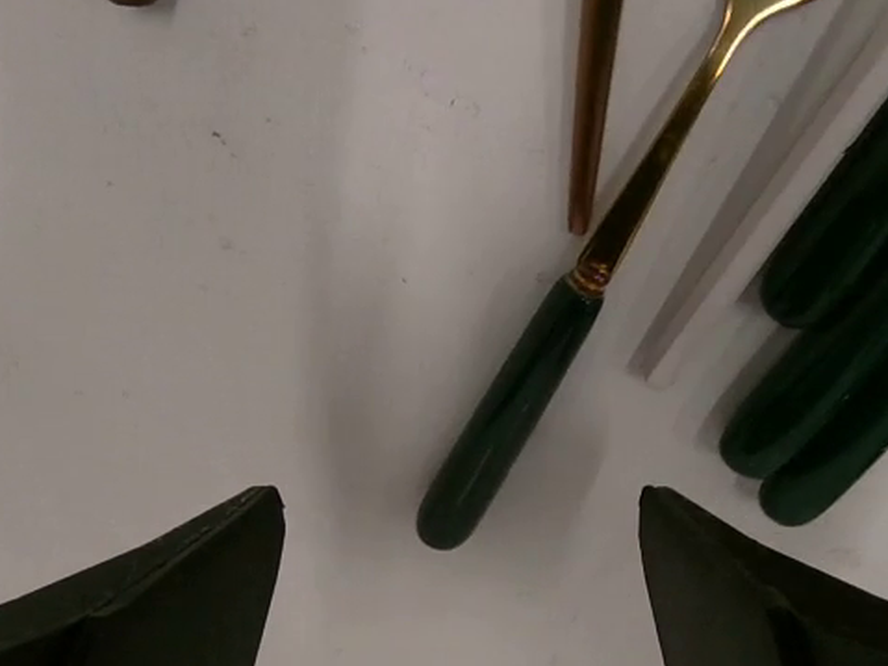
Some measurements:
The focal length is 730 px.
[INFO] the green-handled gold fork at pixel (x=516, y=405) offset from fingertips along pointing direction (centimetres): 2.2
[INFO] lateral move to align with the green-handled gold fork at pixel (x=516, y=405) (centimetres; count right as positive): +1.3
